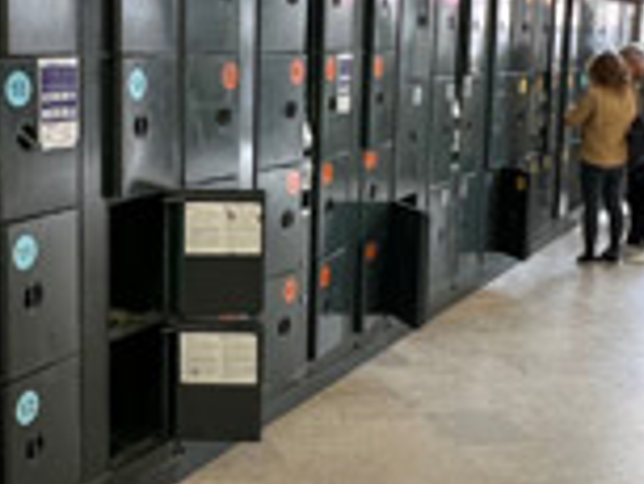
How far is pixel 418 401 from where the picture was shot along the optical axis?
179 inches

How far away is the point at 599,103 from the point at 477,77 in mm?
1328

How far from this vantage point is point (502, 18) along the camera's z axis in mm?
6294

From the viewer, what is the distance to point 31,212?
110 inches

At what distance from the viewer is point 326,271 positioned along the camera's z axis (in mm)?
4548

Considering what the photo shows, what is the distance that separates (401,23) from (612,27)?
14.8 feet

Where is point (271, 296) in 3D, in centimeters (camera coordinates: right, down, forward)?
(-20, 20, 409)

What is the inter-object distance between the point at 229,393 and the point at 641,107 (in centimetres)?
490

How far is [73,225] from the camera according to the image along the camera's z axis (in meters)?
2.96

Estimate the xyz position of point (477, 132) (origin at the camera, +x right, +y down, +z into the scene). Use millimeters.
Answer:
(863, -629, 6149)

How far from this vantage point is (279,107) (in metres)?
3.97

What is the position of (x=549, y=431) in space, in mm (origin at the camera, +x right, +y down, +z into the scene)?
(860, 723, 4257)

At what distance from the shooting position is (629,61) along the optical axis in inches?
289

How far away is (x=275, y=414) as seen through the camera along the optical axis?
4.24m

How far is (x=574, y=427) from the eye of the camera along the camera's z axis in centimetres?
430

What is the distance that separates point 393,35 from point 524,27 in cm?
213

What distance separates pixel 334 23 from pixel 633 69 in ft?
11.8

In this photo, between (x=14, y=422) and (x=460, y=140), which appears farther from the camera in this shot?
(x=460, y=140)

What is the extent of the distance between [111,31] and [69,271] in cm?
69
